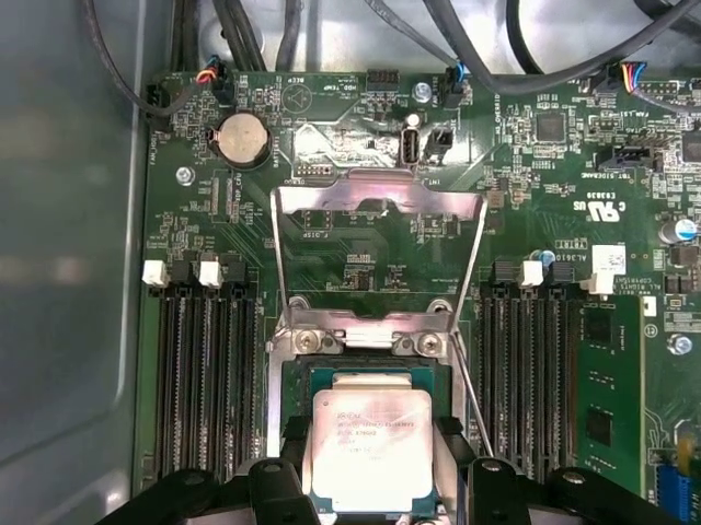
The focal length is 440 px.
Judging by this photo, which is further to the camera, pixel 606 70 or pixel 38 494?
pixel 606 70

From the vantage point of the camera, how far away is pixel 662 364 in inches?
6.54

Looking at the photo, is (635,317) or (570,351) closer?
(635,317)

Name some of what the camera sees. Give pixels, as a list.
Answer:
- thin wire locking lever [472, 387]
- cpu cover [378, 198]

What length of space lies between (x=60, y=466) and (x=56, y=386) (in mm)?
25

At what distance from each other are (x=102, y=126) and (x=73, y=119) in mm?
15

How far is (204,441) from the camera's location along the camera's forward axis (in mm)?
166

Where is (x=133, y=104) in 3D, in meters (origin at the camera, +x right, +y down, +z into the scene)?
(-0.084, -0.064, 0.168)

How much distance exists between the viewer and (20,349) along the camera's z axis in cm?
11.4

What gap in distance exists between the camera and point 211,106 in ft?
0.578

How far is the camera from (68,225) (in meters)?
0.133

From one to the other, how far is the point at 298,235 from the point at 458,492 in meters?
0.105

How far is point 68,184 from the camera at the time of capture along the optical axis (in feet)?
0.434

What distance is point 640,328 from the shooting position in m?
0.134

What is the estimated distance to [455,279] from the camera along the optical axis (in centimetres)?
17.0

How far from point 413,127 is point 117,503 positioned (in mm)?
181

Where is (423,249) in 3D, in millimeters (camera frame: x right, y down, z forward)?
(30, -7, 171)
